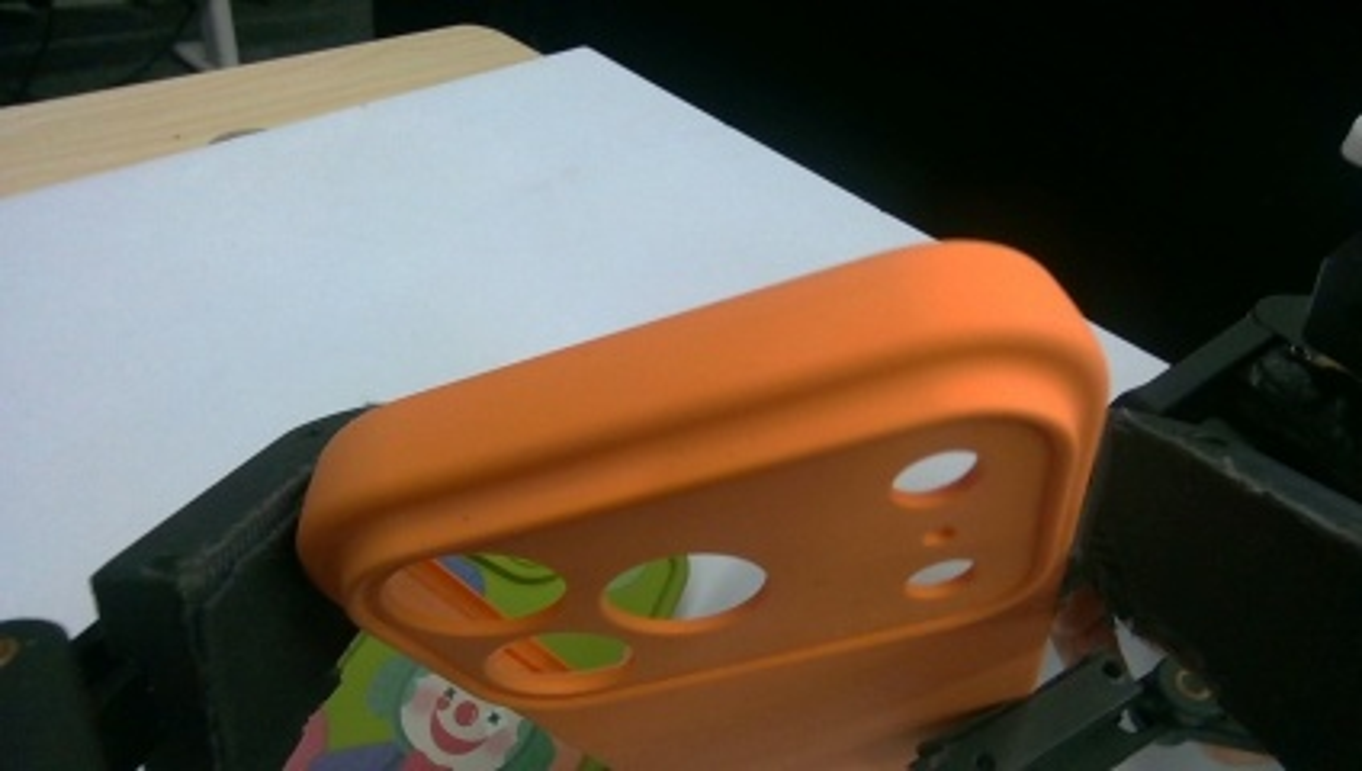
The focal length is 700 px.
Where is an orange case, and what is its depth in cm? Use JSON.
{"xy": [717, 432], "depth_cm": 5.9}
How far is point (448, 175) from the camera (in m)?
0.350
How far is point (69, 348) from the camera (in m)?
0.226
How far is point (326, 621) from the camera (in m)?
0.072
